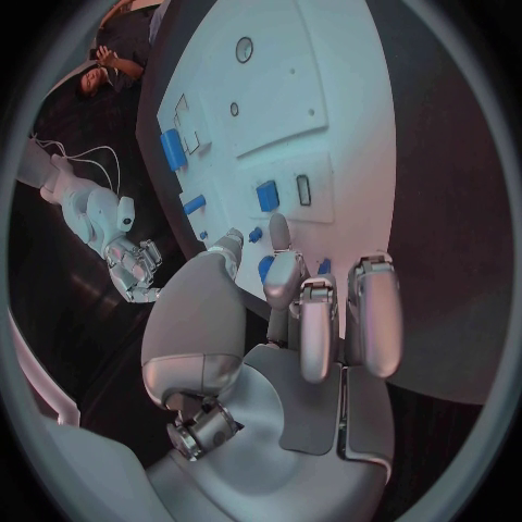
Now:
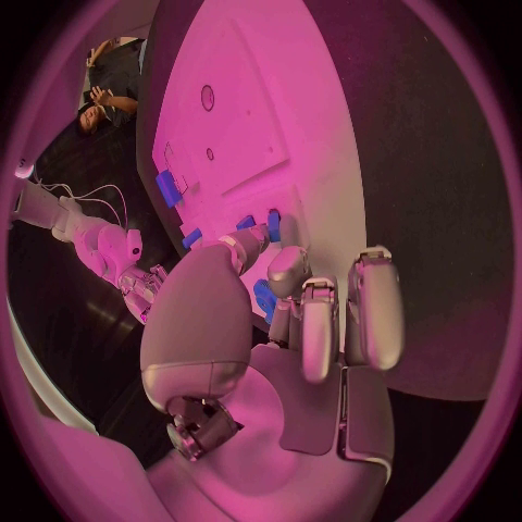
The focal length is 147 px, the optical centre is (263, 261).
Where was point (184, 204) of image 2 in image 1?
[187, 169]
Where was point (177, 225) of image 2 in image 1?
[176, 194]
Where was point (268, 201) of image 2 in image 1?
[296, 167]
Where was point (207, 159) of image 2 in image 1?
[228, 115]
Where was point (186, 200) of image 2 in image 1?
[191, 164]
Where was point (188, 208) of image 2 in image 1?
[192, 173]
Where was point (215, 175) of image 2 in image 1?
[236, 133]
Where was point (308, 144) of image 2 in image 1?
[349, 116]
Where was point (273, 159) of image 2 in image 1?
[312, 122]
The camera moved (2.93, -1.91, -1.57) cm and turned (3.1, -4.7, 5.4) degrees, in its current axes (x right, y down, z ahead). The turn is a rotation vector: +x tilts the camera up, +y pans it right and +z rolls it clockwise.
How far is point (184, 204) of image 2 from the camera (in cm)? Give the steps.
In image 1: (187, 169)
Lens distortion: too large to triangulate
Estimated depth ≈ 27.2 cm
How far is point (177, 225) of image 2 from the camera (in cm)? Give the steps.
In image 1: (176, 194)
Lens distortion: too large to triangulate
Estimated depth ≈ 40.0 cm
